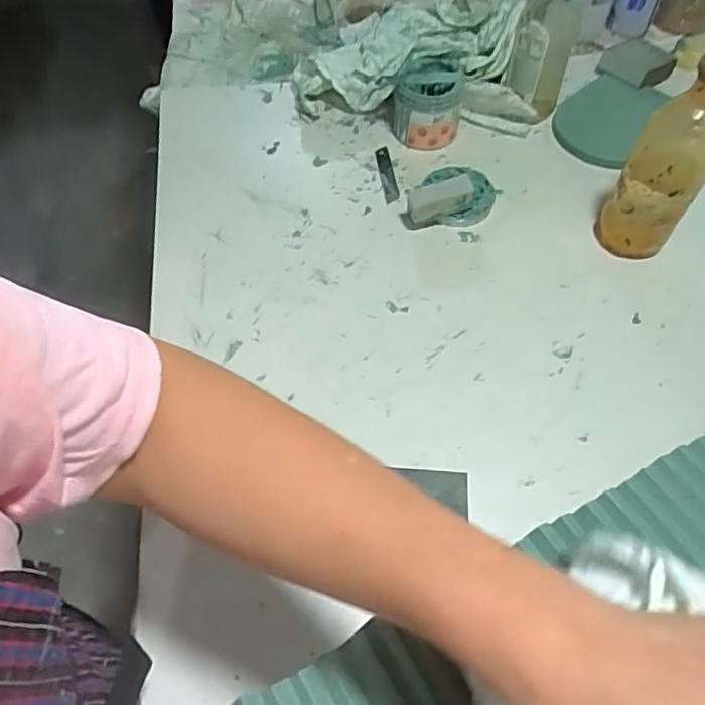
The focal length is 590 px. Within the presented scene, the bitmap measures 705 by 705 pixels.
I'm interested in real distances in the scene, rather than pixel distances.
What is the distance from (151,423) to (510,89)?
0.628 meters

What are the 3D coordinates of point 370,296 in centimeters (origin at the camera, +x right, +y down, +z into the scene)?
(1.8, -5.6, 59.9)

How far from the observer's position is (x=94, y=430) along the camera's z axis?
0.797ft

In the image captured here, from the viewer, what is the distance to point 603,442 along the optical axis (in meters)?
0.515

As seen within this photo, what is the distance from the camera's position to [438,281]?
614 millimetres

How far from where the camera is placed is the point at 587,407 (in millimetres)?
535

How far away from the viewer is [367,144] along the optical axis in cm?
74.9

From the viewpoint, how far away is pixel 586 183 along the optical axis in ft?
2.267

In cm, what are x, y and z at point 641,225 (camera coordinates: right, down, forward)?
(28.9, -12.8, 59.5)

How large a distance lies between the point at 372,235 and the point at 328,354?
160 millimetres

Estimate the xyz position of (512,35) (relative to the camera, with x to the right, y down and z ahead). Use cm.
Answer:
(18.9, -37.5, 70.2)

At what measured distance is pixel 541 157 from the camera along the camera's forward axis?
0.722 metres

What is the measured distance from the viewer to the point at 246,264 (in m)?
0.646

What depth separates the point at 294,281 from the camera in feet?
2.035

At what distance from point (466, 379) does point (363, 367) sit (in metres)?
0.097

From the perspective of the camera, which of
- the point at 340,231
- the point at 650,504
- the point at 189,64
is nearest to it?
the point at 650,504

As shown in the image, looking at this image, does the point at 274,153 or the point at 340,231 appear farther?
the point at 274,153

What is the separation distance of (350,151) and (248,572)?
51.1 centimetres

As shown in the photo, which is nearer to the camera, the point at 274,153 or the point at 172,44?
the point at 274,153

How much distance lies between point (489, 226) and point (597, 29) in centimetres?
47.7

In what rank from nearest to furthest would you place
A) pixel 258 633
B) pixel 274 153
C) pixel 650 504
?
1. pixel 650 504
2. pixel 258 633
3. pixel 274 153

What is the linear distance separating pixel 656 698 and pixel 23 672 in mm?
219

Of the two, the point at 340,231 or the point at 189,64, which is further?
the point at 189,64
